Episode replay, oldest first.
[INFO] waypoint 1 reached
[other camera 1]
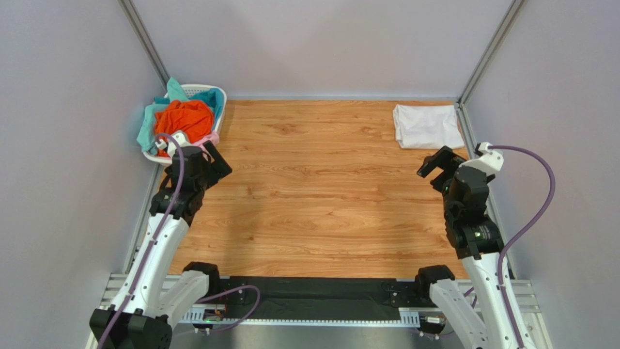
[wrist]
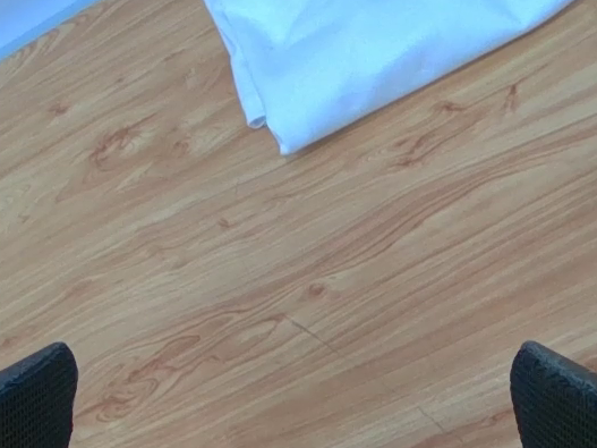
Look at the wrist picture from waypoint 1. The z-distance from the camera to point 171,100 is 21.4 in.
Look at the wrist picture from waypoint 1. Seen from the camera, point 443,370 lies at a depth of 15.3 in.
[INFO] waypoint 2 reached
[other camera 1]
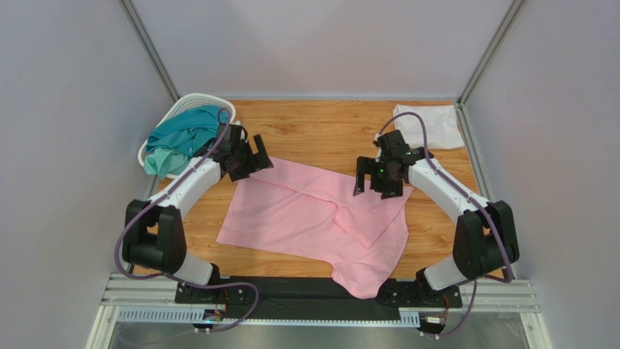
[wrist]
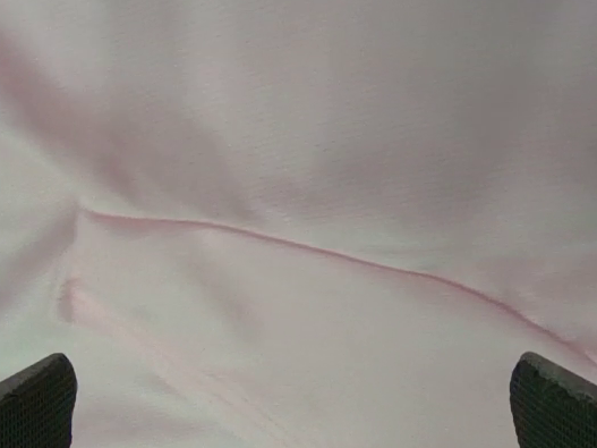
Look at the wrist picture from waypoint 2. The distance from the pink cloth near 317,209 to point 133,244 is 2.8 in.
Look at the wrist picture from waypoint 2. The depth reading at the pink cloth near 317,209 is 8.9 in.
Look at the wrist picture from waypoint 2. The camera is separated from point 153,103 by 8.9 in.
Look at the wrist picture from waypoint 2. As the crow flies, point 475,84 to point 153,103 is 3.8 in.
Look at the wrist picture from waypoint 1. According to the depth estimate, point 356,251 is 17.3 in from the camera.
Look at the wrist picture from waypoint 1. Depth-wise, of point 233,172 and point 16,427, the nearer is point 16,427.
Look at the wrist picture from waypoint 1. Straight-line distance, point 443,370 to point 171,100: 11.3 in.
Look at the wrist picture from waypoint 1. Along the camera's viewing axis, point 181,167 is 20.2 in out.
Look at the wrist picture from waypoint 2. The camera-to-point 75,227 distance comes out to 10.2 in.
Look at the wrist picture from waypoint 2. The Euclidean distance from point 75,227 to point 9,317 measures 2.4 in.
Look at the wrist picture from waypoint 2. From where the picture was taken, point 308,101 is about 8.3 in away.
